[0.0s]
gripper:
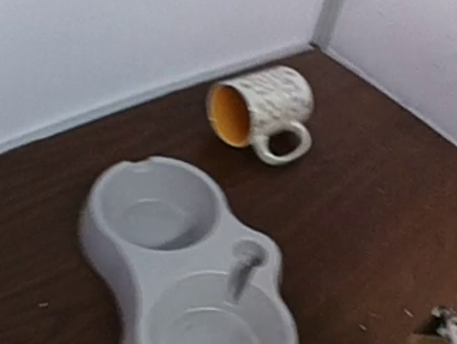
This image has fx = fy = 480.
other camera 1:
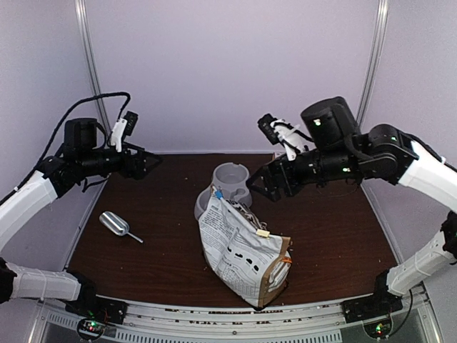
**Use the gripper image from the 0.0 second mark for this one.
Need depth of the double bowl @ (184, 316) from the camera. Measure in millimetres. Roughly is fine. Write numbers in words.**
four hundred twenty-five millimetres

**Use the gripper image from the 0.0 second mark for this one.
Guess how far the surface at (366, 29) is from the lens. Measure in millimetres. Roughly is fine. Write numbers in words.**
eight hundred ninety-nine millimetres

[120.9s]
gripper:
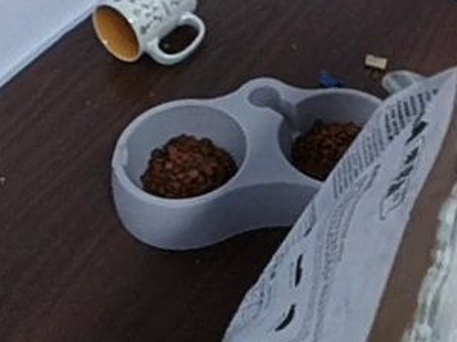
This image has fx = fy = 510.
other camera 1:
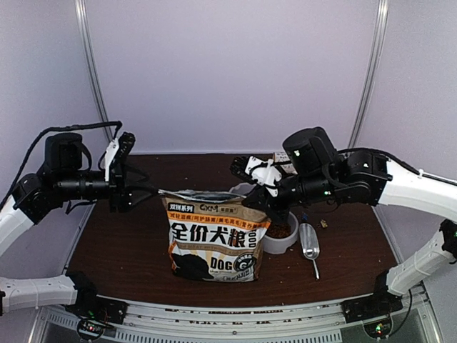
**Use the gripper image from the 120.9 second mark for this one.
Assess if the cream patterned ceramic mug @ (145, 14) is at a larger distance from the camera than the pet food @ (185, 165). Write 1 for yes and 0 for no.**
1

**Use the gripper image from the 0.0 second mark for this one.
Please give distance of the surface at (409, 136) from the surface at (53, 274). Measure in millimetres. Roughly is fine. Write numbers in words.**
six hundred two millimetres

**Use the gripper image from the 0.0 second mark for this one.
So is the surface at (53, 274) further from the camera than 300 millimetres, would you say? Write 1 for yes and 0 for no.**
1

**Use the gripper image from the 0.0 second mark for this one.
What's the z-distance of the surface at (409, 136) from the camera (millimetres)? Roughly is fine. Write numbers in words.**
seven hundred sixty-eight millimetres

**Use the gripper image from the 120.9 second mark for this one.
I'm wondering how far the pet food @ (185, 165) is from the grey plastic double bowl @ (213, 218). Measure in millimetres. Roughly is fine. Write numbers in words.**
seventy-two millimetres

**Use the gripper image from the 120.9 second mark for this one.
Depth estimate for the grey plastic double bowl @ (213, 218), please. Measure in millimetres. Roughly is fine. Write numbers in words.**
four hundred sixty-one millimetres

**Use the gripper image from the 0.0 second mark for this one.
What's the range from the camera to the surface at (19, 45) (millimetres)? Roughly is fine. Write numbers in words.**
five hundred ten millimetres

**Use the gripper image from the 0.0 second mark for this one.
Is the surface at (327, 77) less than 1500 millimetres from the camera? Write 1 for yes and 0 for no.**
1

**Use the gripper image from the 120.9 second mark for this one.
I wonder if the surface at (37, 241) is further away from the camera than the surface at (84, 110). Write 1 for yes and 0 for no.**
0

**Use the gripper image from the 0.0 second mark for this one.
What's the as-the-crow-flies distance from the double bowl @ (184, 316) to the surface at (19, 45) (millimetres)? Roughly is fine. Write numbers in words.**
three hundred fifty-nine millimetres

